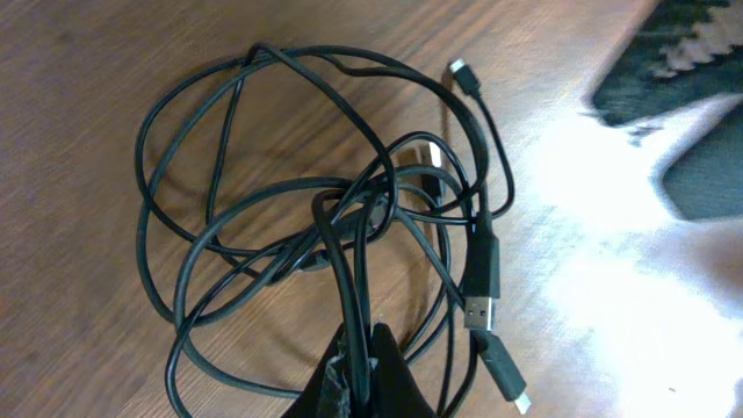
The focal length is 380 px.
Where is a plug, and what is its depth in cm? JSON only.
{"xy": [481, 278], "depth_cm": 16.1}
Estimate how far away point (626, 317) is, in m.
0.239
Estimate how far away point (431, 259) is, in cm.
19.7
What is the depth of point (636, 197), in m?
0.243
